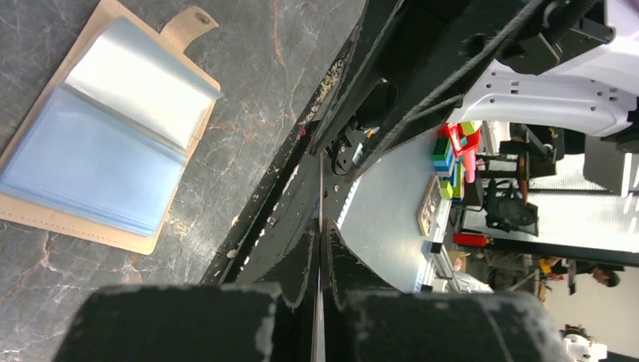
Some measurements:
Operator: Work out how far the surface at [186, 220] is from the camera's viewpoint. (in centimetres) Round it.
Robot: 28 cm
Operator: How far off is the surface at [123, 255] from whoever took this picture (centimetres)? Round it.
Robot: 24 cm
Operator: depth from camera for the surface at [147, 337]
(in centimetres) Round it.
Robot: 3 cm
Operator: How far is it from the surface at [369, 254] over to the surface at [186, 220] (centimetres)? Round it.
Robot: 34 cm
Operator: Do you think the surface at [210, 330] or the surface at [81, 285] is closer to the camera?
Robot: the surface at [210, 330]
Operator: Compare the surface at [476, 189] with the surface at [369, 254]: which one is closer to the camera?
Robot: the surface at [369, 254]
